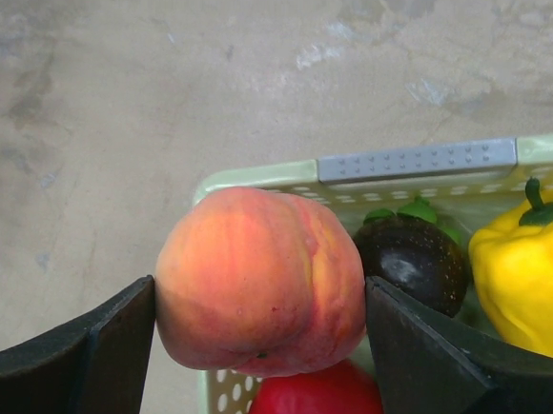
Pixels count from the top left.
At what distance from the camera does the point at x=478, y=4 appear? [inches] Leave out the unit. 9.8
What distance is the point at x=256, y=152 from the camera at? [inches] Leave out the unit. 11.4
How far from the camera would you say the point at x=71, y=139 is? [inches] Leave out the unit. 13.6
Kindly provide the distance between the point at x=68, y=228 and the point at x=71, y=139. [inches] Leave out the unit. 3.0
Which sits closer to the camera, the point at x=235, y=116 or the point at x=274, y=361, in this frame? point at x=274, y=361
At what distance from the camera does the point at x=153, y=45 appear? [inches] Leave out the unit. 12.7
